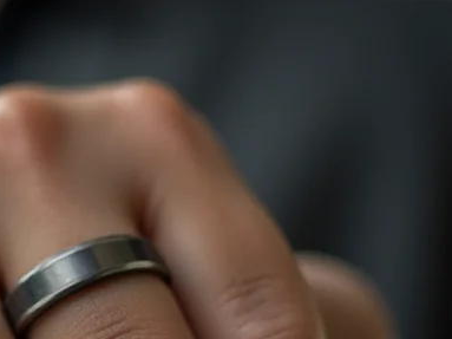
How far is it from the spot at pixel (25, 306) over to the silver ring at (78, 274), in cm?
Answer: 0.9 centimetres
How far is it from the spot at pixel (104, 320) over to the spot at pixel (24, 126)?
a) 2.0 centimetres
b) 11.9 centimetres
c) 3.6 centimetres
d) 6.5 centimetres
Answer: c)
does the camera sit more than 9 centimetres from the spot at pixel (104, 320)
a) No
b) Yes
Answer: b)
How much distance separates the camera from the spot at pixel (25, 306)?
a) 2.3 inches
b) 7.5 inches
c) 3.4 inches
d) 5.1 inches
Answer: b)
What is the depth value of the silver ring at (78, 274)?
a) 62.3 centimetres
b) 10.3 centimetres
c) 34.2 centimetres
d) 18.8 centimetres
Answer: d)
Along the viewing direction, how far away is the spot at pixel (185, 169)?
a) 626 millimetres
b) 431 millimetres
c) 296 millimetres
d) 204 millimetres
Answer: d)
